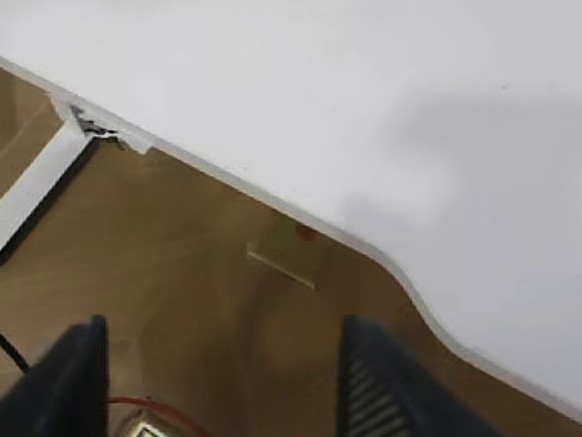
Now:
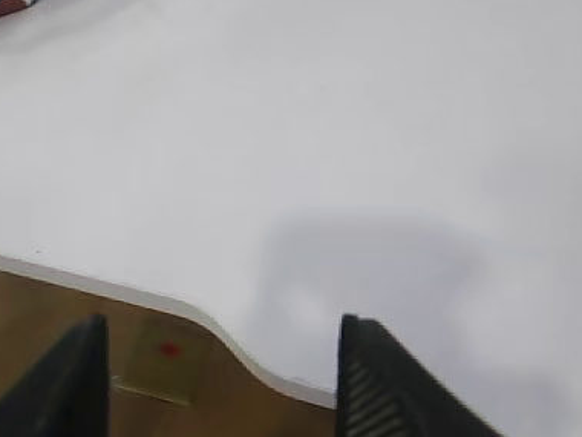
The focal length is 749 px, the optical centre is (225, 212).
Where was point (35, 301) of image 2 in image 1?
hidden
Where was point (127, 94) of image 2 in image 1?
[351, 20]
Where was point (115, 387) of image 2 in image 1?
[249, 253]
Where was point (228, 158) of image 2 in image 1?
[443, 111]
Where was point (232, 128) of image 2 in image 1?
[452, 77]
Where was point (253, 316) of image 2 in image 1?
[438, 282]
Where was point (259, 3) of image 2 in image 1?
out of view
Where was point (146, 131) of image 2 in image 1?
[363, 64]
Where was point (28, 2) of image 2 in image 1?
out of view
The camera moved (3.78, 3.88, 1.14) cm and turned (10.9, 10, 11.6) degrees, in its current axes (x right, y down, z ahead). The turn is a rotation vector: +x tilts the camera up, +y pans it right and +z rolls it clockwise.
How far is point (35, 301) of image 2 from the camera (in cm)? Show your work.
In image 1: hidden, so can't triangulate
Depth by eye ≈ 131.1 cm
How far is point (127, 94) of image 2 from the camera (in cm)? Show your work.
In image 1: (351, 20)
Lens distortion: small
With the camera's turn undone = (351, 20) rotated by (-10.9, -10, -11.6) degrees = (192, 160)
Parallax in y = 160 − 94 = 66 px
Pixels from centre = 160 − 212 = -52 px
Depth = (focal length × move down − pixels from centre × move ahead) ÷ parallax = (749 × 3.88 − (-52) × 1.14) ÷ 66 = (2906.12 − (-59.28)) ÷ 66 = 2965.4 ÷ 66 = 44.9 cm
